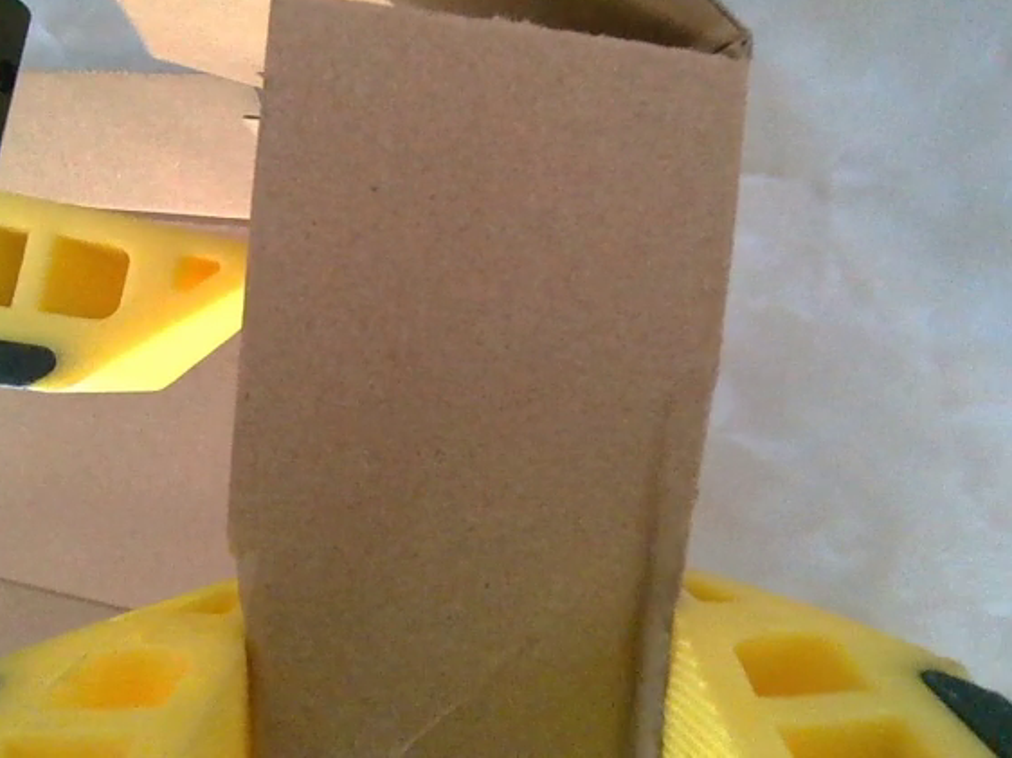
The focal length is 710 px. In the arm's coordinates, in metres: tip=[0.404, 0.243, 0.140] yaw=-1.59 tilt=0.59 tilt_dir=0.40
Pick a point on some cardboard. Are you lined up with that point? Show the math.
Cardboard: at (496, 200)
Going straight down, the gripper lands at: (446, 601)
Offset right in the image: about 0.012 m
Offset up in the image: about 0.046 m
Image right, in the arm's axes = (cos(yaw), sin(yaw)) = (cos(-1.59), sin(-1.59)) = (-0.019, -1.000)
Image up, in the arm's axes = (-sin(yaw), cos(yaw)) = (1.000, -0.019)
Move = offset right * image right + offset up * image up = 0.012 * (-0.019, -1.000) + 0.046 * (1.000, -0.019) = (0.046, -0.013) m
New position = tip + move = (0.404, 0.243) + (0.046, -0.013) = (0.450, 0.230) m
Distance to move = sqrt(0.046^2 + (-0.013)^2) = 0.048 m
Lined up (within 0.02 m)? 0.048 >= 0.02, so no
